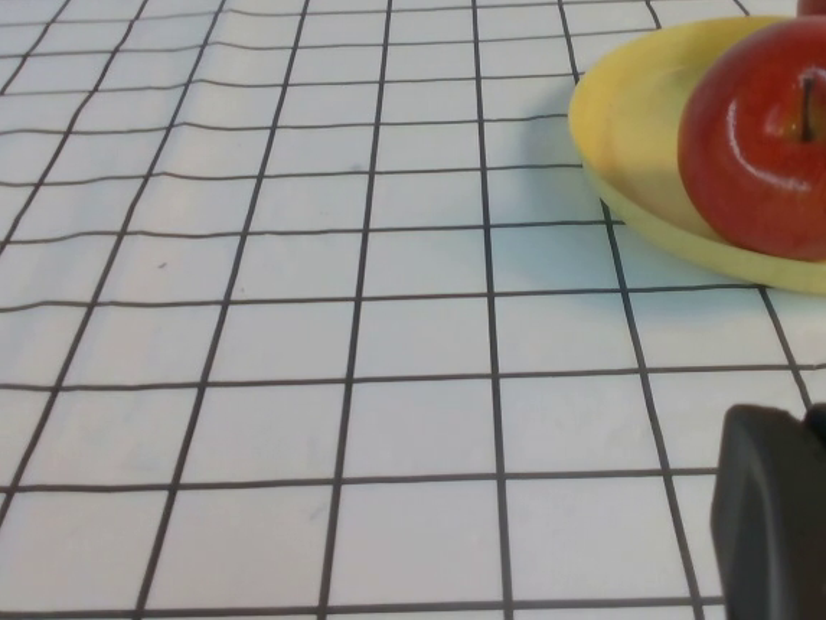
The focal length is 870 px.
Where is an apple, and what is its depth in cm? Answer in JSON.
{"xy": [800, 126], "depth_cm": 26.7}
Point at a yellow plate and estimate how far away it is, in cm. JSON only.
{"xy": [627, 101], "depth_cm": 39.3}
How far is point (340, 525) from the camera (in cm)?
24.2
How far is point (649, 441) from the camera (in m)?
0.257
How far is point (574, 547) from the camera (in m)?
0.233
